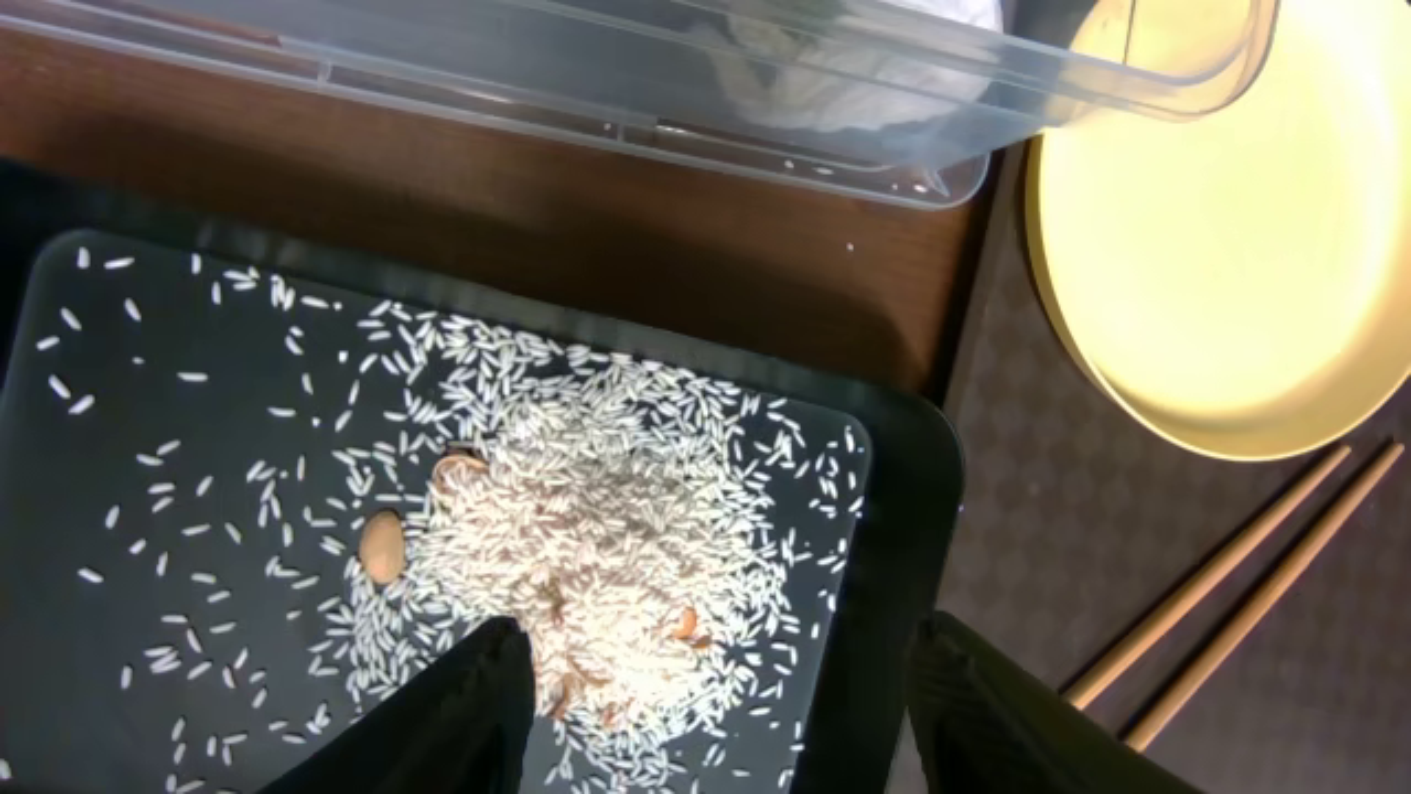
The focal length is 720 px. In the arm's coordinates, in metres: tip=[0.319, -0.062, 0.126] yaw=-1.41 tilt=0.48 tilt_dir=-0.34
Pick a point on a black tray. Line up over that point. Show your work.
Black tray: pixel (51, 208)
Going straight down, the gripper lands at: (606, 490)
Offset right in the image: about -0.139 m
Offset up in the image: about 0.075 m
Image right, in the arm's axes = (cos(yaw), sin(yaw)) = (cos(-1.41), sin(-1.41)) = (0.160, -0.987)
Image up, in the arm's axes = (-sin(yaw), cos(yaw)) = (0.987, 0.160)
Move = offset right * image right + offset up * image up = -0.139 * (0.160, -0.987) + 0.075 * (0.987, 0.160) = (0.052, 0.149) m
Target = tip + move = (0.319, -0.062) + (0.052, 0.149) = (0.371, 0.087) m
Distance to move = sqrt(0.052^2 + 0.149^2) = 0.158 m
Already lined up (within 0.02 m)? 0.158 >= 0.02, so no
